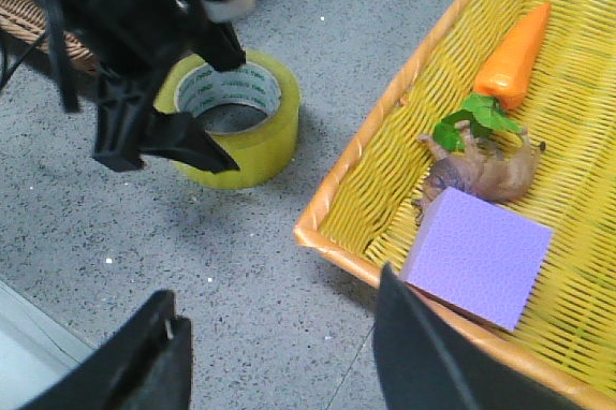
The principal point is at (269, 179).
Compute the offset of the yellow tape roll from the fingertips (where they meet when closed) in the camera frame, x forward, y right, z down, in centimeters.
(31.3, -0.7, -10.9)
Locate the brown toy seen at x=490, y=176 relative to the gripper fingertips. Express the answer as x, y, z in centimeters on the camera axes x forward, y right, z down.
(25.2, 15.1, -3.4)
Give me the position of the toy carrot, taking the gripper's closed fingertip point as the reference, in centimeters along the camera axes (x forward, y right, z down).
(29.8, 17.9, -11.0)
